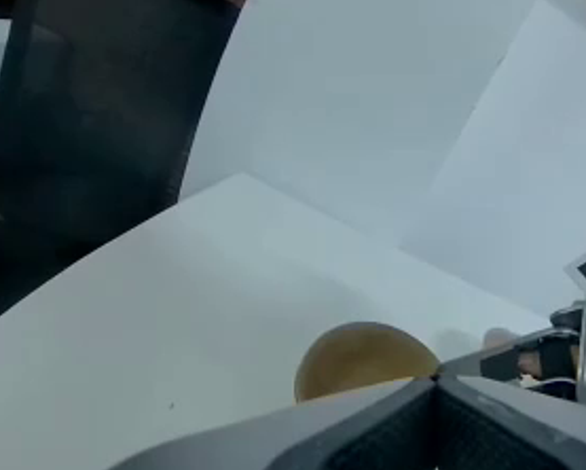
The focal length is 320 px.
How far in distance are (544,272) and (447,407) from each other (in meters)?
0.758

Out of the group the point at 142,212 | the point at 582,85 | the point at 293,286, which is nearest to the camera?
the point at 293,286

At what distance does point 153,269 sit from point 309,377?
186mm

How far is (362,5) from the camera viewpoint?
1.359 feet

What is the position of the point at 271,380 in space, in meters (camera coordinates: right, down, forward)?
(-0.022, 0.117, 0.262)

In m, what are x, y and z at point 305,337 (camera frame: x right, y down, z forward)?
(0.009, 0.099, 0.312)

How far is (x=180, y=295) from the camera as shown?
30.8cm

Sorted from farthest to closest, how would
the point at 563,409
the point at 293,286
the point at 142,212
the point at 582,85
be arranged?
the point at 142,212 → the point at 582,85 → the point at 293,286 → the point at 563,409

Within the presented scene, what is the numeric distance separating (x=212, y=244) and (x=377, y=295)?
208mm

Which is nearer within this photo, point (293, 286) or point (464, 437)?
point (464, 437)

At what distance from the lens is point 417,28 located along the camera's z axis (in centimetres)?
39.4

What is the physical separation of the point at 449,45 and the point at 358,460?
19.75 inches

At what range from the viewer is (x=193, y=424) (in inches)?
8.39

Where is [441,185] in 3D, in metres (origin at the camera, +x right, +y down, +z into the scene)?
(0.310, -0.109, 0.629)

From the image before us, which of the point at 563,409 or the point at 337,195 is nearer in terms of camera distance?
the point at 563,409

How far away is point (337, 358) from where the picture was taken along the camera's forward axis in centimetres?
24.1

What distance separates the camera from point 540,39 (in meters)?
0.434

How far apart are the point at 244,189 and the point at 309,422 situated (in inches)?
18.18

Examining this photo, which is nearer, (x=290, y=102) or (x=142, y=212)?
(x=290, y=102)

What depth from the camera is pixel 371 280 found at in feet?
1.400

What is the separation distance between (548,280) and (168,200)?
3.068 ft

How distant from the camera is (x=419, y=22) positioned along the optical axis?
38.9 centimetres

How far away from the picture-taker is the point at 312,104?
499 millimetres
